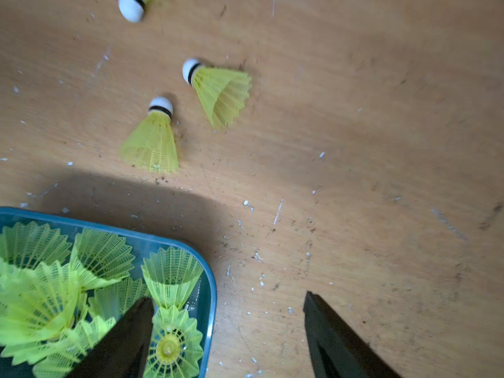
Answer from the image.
Right now, the box @ <14, 210> is 21.5 centimeters from the gripper tips.
